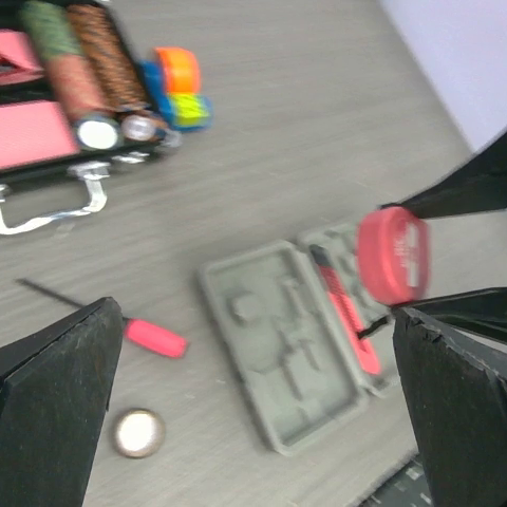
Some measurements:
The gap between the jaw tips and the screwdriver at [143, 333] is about 11.6 inches.
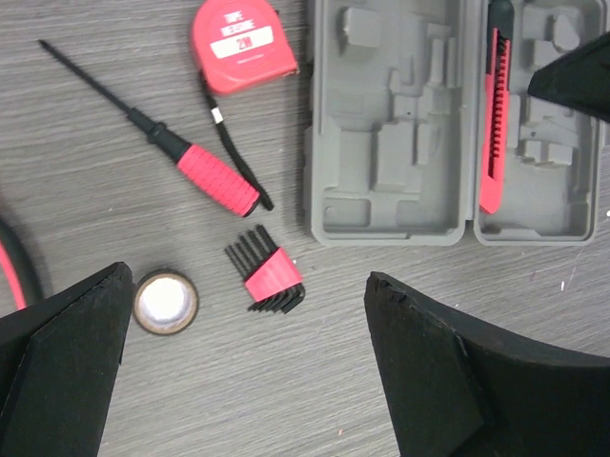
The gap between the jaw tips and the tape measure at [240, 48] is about 6.6 inches.
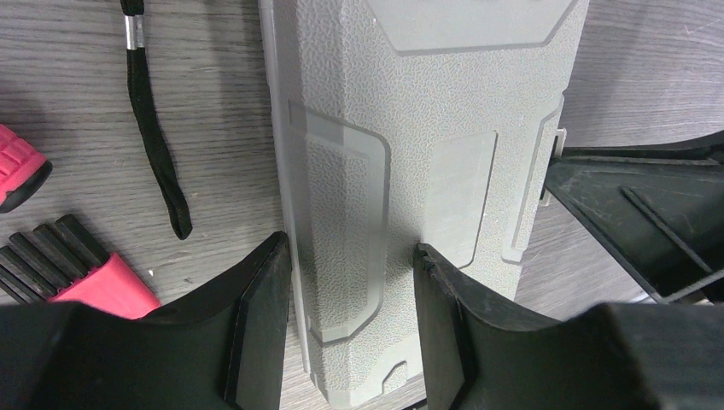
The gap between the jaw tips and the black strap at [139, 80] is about 3.7 inches.
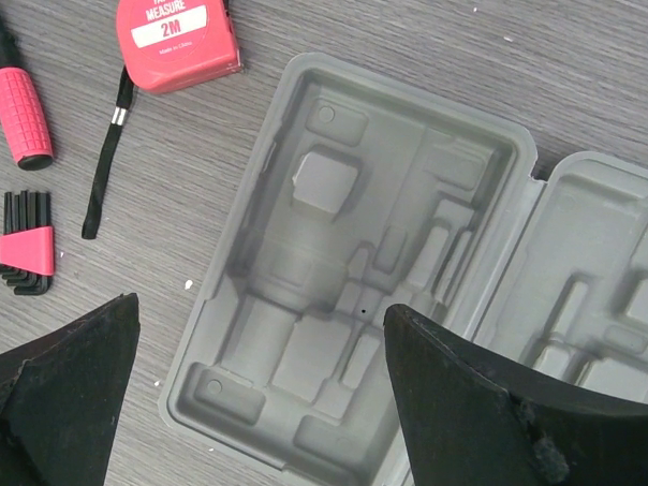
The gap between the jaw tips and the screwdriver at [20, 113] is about 7.6 inches.
